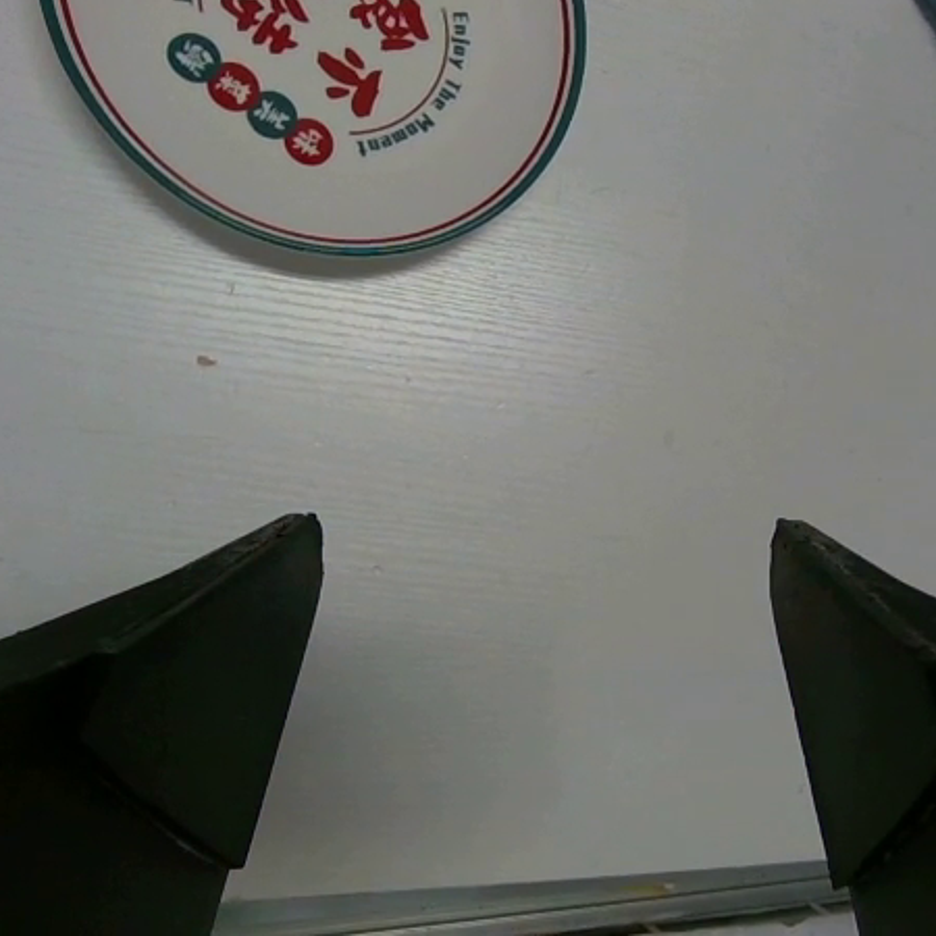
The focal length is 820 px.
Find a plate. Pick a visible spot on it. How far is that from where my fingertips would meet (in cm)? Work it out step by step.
Where the fingertips would meet: pixel (541, 536), depth ~ 14.9 cm
Plate: pixel (344, 94), depth ~ 32.6 cm
Forward = object depth - fingertip depth = 32.6 - 14.9 = 17.7 cm
Right of the fingertips ~ -8.6 cm
Down from the fingertips ~ -15.7 cm
Distance = sqrt(forward**2 + right**2 + down**2) = sqrt(17.7**2 + (-8.6)**2 + (-15.7)**2) = 25.2 cm
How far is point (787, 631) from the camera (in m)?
0.137
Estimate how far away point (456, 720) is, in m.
0.346
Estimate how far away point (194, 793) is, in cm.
10.2
